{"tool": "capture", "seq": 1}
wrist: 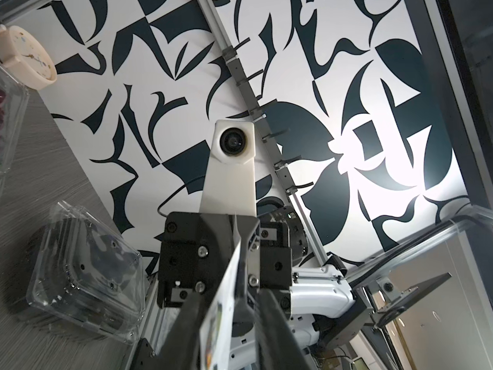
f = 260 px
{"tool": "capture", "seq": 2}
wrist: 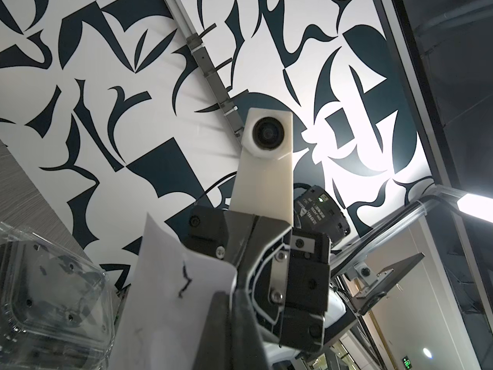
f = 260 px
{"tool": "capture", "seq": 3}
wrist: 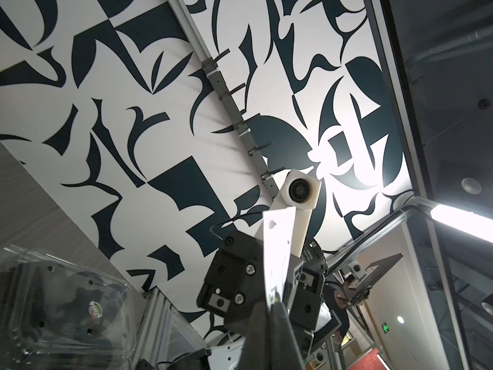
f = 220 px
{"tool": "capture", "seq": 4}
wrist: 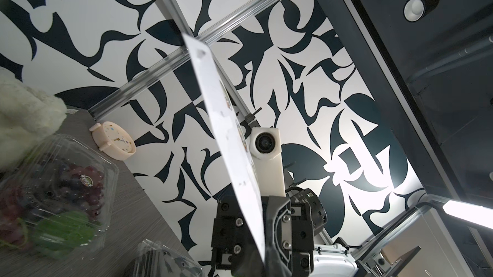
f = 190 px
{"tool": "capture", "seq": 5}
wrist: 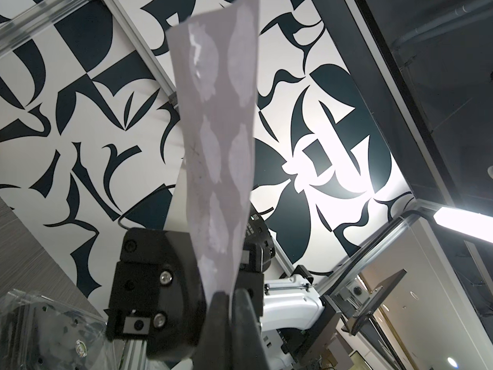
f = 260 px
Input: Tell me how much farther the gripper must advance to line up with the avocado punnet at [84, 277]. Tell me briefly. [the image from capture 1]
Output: Around 7.3 in to go.
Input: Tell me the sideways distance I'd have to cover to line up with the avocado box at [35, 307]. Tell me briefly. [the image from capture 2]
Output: Looks like 8.5 in to the left.
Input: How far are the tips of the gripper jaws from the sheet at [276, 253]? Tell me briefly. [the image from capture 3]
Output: About 1.0 in straight-line.
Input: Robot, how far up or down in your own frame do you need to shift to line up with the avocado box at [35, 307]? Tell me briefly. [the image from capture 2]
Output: It's 7.3 in down.
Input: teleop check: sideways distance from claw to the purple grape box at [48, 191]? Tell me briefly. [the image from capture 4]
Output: Should be 13.1 in to the left.
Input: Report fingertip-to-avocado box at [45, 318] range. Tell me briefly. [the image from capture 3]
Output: 12.7 in, roughly.
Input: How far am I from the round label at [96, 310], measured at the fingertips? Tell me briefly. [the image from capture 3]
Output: My estimate: 14.4 in.
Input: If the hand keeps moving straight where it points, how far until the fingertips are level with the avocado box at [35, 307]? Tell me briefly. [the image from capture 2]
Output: Something like 5.1 in.
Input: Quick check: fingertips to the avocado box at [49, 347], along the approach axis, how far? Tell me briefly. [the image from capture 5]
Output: The avocado box at [49, 347]: 5.9 in.
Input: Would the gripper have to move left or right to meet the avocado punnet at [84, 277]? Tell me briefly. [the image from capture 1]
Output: Left.
